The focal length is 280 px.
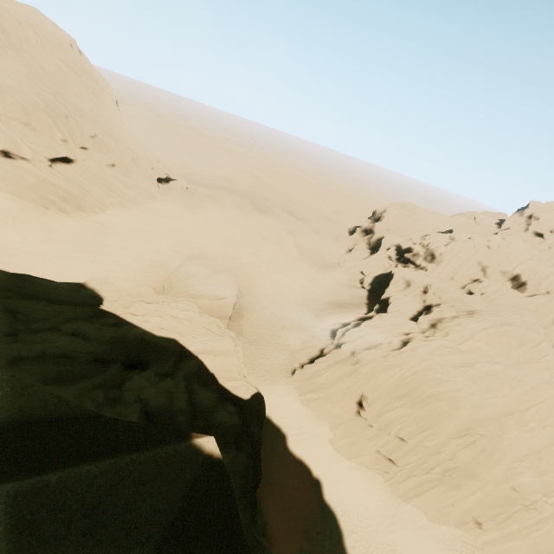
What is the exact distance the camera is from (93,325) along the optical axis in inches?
629

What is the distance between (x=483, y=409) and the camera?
25.2m

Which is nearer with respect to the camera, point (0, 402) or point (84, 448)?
point (84, 448)

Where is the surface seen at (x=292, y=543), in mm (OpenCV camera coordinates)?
(1107, 19459, 20250)

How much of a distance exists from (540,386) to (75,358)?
4024 cm

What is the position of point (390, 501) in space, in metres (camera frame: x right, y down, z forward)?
(10.41, 20.54, 25.33)

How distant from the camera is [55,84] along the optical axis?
1436 inches

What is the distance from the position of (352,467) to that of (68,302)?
27578 millimetres

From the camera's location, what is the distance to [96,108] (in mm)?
40031

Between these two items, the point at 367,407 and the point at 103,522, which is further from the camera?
the point at 367,407

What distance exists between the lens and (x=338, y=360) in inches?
1200

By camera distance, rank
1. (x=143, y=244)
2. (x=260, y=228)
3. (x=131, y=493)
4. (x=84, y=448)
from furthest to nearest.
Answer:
(x=260, y=228), (x=143, y=244), (x=84, y=448), (x=131, y=493)

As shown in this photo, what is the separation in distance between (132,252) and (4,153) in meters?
17.3

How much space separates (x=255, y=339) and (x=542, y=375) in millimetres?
30929

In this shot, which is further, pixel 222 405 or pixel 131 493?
pixel 222 405

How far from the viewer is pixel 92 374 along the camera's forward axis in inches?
538

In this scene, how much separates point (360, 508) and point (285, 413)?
9.94 metres

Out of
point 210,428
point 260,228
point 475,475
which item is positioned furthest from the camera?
point 260,228

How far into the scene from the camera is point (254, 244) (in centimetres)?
4841

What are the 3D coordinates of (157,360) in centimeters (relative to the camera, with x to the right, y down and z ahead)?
(-690, 481, 1595)

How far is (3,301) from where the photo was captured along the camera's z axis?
1600 cm

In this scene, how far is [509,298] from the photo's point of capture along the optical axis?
1533 inches

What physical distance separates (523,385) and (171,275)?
39.7 meters
